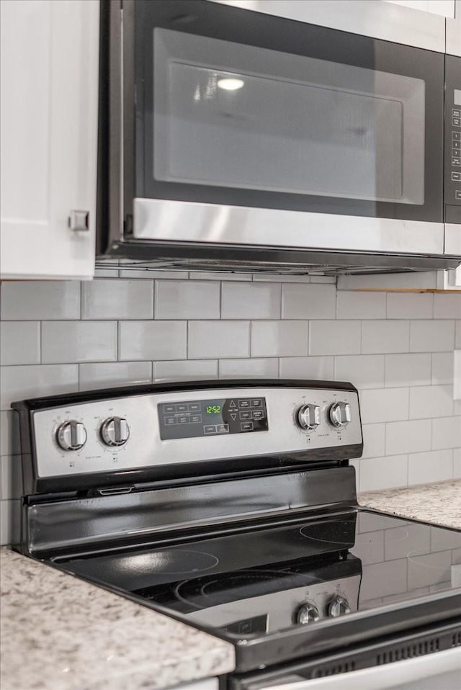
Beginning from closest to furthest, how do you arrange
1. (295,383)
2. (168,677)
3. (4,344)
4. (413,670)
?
1. (168,677)
2. (413,670)
3. (4,344)
4. (295,383)

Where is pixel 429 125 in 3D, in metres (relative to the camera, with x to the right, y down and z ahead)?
(0.36, -0.40, 1.54)

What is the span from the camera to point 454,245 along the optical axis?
157 cm

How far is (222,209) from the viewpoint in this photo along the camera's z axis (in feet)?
4.24

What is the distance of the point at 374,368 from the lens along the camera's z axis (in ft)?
6.66

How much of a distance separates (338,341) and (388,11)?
751mm

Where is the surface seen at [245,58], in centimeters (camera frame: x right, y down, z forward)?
(2, -45, 133)

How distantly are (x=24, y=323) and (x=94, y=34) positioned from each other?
0.53 meters

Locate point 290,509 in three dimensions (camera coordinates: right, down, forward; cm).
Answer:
(13, 35, 177)

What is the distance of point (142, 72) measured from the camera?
48.7 inches

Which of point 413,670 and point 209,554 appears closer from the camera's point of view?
point 413,670

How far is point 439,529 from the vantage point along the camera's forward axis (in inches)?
66.9

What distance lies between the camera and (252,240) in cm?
133

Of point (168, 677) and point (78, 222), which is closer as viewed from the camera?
point (168, 677)

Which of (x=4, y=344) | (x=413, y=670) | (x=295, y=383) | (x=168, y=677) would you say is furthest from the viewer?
(x=295, y=383)

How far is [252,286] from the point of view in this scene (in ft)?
5.98

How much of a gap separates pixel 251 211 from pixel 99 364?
476mm

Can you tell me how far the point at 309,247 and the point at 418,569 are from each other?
0.58 m

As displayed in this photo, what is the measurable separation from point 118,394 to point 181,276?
299mm

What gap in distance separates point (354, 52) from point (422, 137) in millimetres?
200

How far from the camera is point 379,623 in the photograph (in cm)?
121

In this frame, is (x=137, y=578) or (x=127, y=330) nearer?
(x=137, y=578)

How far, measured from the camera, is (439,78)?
155 cm
